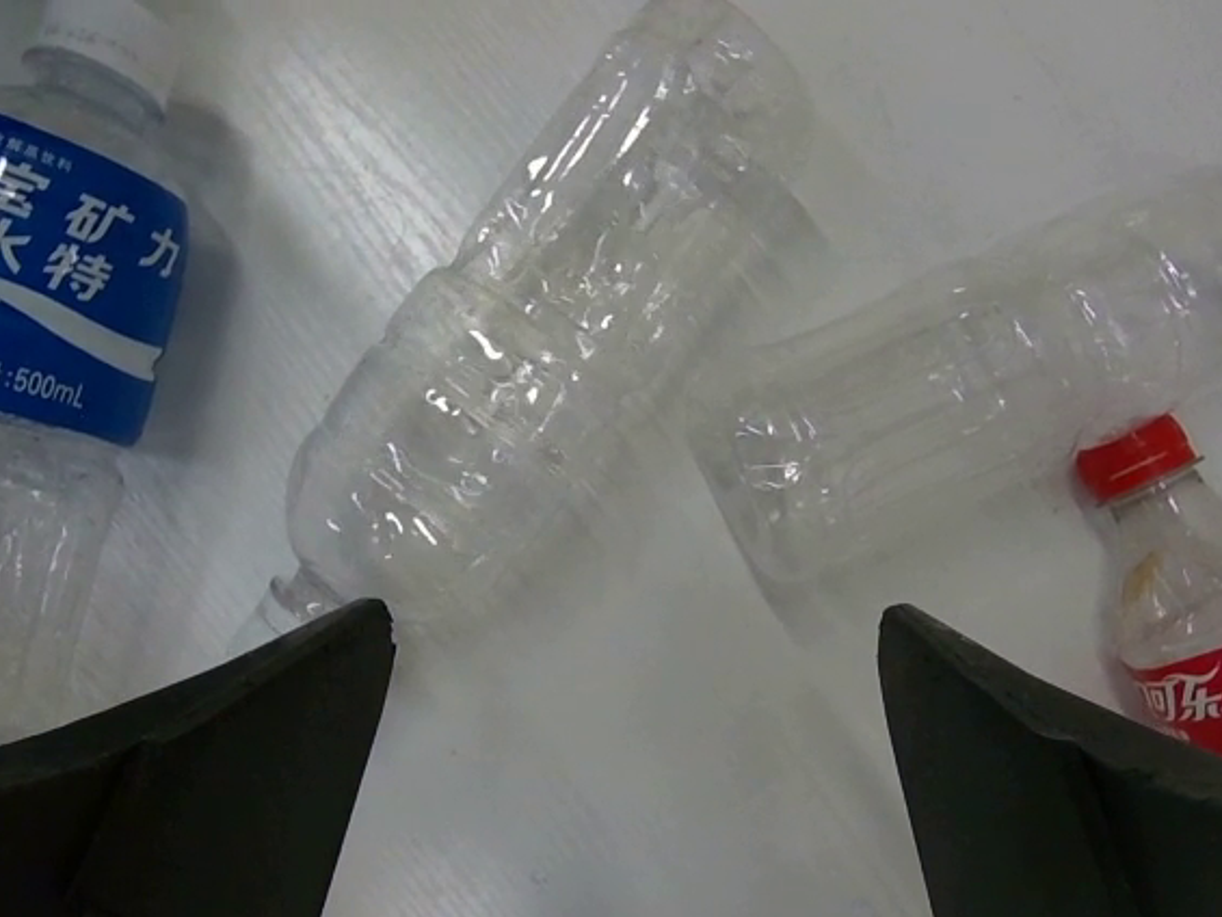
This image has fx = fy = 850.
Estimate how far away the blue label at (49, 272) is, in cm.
20.6
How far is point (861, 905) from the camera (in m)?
0.261
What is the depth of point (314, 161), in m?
0.260
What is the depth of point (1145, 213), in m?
0.278
